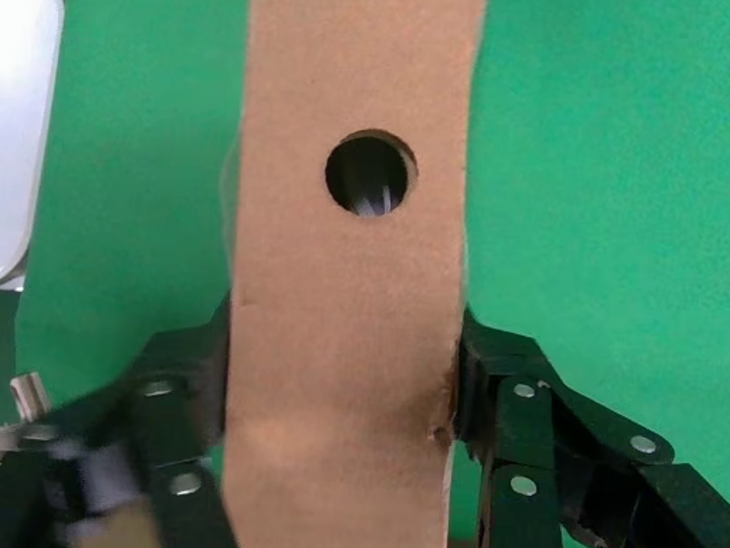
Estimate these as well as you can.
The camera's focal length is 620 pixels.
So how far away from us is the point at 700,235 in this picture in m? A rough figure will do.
0.36
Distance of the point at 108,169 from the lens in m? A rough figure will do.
0.36
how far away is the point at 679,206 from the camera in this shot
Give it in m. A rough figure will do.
0.36
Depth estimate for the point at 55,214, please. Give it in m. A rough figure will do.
0.37
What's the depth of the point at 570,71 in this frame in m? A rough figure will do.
0.36
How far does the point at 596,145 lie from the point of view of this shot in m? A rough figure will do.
0.36
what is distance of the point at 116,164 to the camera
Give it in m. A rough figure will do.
0.36
